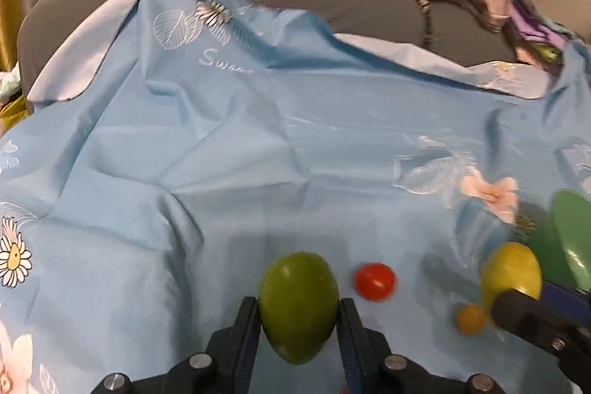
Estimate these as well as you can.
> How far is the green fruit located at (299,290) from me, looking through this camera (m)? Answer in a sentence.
The estimated depth of the green fruit located at (299,290) from the camera is 0.105 metres.
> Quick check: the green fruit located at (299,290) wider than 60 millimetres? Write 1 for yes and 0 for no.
0
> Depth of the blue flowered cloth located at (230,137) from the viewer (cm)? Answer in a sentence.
The camera sees the blue flowered cloth located at (230,137) at a depth of 24.9 centimetres.
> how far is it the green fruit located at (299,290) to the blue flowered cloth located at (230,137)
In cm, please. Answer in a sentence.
The green fruit located at (299,290) and the blue flowered cloth located at (230,137) are 19.0 centimetres apart.
